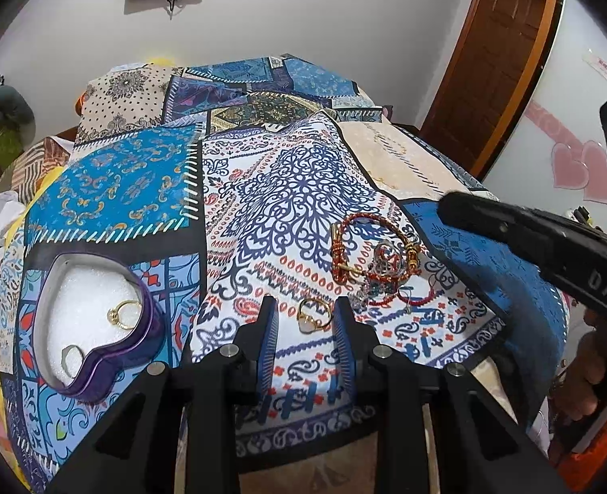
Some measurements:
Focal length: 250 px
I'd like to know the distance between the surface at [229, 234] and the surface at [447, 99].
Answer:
216.6 cm
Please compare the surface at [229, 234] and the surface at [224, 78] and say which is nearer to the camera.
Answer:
the surface at [229, 234]
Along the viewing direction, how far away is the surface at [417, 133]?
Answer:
196.6 cm
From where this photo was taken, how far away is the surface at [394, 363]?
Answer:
7.1 cm
